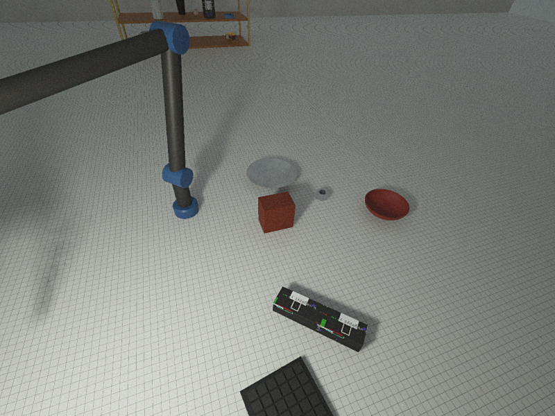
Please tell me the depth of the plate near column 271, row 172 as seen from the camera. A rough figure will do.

100 centimetres

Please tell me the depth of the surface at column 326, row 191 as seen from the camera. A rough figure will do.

91 centimetres

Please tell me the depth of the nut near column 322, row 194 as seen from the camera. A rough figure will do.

93 centimetres

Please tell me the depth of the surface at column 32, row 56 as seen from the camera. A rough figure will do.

180 centimetres

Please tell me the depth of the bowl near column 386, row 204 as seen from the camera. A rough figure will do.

90 centimetres

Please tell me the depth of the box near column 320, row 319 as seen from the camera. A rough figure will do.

59 centimetres

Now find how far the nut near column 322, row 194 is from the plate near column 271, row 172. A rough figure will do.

20 centimetres

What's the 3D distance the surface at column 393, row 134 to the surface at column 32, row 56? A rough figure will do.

226 centimetres

